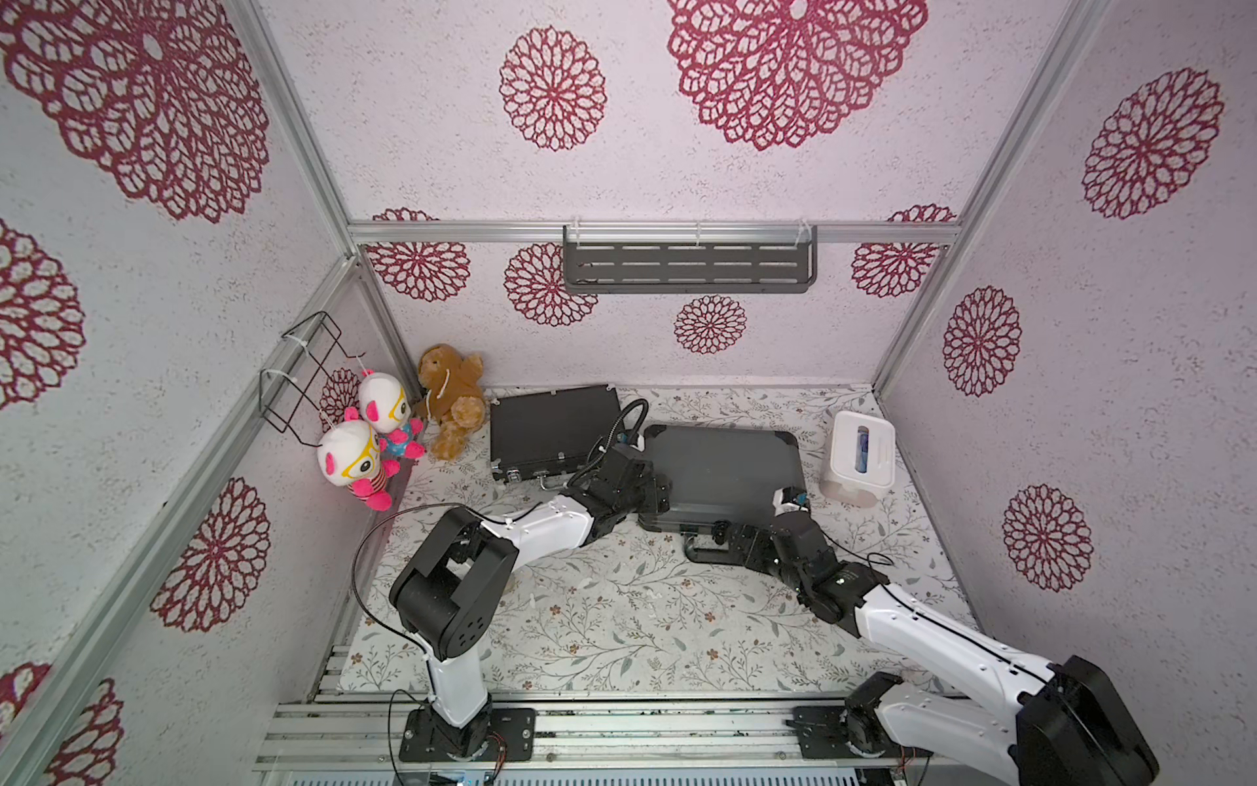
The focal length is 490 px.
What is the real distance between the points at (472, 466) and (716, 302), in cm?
66.4
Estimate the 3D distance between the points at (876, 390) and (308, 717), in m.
1.377
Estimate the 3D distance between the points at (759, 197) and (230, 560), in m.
1.049
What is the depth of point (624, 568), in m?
0.935
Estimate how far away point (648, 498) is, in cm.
85.8
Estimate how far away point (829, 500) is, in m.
1.029
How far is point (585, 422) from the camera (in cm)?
110.0
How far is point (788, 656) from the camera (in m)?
0.834
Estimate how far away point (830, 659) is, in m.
0.833
